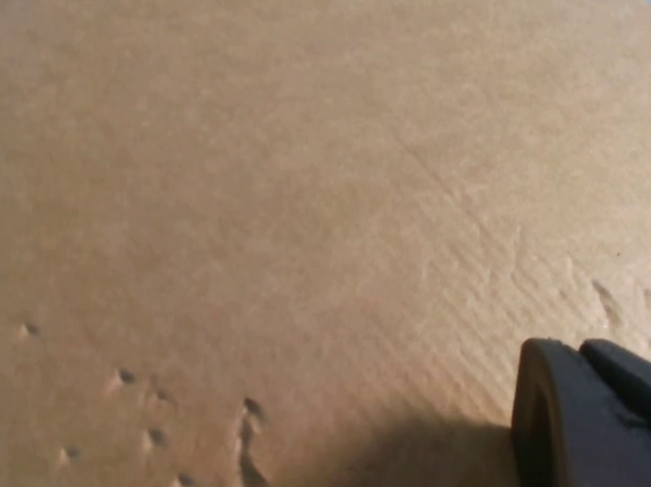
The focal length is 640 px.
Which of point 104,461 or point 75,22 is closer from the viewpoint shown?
point 104,461

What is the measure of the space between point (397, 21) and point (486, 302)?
91 mm

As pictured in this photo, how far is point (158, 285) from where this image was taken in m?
0.11

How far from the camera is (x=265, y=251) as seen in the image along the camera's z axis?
12.0cm

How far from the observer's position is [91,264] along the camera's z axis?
0.11m

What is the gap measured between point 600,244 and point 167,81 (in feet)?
0.34

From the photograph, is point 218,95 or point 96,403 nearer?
point 96,403

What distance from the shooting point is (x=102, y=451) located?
3.61 inches

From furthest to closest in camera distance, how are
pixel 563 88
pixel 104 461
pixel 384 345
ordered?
pixel 563 88, pixel 384 345, pixel 104 461

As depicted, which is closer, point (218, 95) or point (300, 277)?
point (300, 277)

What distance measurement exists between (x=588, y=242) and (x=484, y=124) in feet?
0.13

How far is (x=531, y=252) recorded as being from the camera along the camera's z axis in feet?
0.47

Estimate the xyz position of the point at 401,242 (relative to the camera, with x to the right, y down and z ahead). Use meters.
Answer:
(0.016, 0.000, 0.132)

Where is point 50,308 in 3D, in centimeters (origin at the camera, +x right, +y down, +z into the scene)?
(-4.3, 1.0, 10.2)

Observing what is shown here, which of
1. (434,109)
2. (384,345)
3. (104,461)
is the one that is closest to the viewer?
(104,461)

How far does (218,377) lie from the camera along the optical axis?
10.3cm

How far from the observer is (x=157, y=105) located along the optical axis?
0.441 feet

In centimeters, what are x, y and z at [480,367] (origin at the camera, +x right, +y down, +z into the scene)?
(2.9, 2.3, 12.0)

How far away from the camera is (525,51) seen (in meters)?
0.19

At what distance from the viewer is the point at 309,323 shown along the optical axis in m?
0.11

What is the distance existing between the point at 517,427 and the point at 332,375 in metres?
0.03

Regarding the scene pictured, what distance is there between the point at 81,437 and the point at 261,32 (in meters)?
0.11

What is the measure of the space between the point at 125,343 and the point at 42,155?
4.1 cm
